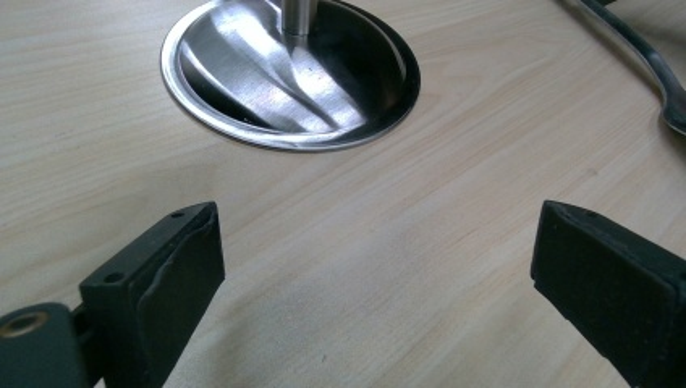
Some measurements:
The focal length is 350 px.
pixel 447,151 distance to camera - 0.186 metres
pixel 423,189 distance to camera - 0.169 metres
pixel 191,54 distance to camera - 0.191 metres
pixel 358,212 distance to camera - 0.157 metres
